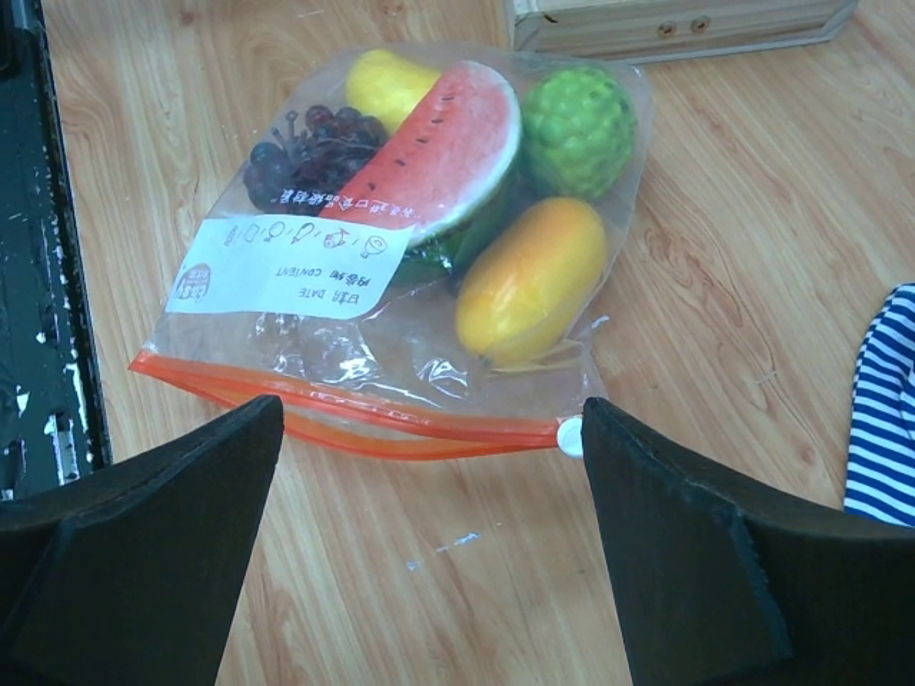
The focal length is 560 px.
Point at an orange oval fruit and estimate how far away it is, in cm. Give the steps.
Position in the image: (532, 279)
Edges: (493, 242), (573, 322)
Apparent size = sqrt((573 - 493)^2 + (322 - 242)^2) = 113 px
Physical size ≈ 6.0 cm
Distance = focal length * physical size / apparent size = 560 * 6.0 / 113 = 29.7 cm
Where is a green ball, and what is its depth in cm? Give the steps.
Position in the image: (579, 129)
Edges: (580, 67), (580, 197)
Apparent size = 197 - 67 = 130 px
Physical size ≈ 7.4 cm
Distance = focal length * physical size / apparent size = 560 * 7.4 / 130 = 31.9 cm
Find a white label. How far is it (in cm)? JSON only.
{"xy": [279, 269], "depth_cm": 25.7}
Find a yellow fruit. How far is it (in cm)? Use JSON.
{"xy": [383, 83], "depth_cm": 34.3}
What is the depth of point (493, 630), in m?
0.282
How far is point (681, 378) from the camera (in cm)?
32.4
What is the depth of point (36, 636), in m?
0.065
